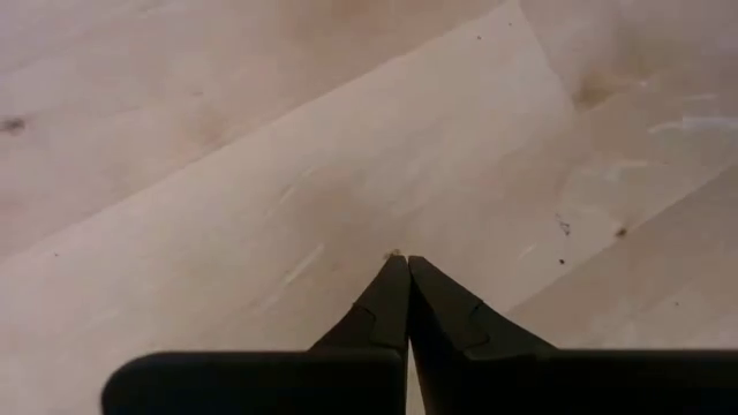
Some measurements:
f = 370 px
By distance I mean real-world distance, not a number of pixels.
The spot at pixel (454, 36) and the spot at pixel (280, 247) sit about 91 millimeters from each other.
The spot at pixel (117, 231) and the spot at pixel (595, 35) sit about 173 millimeters from each other.
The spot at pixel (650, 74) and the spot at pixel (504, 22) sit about 60 millimeters from each other.
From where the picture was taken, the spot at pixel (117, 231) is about 111 millimeters away.
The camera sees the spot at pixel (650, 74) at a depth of 137 millimeters.
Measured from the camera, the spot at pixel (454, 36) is 126 millimeters away.
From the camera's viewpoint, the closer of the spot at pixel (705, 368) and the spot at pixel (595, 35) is the spot at pixel (705, 368).
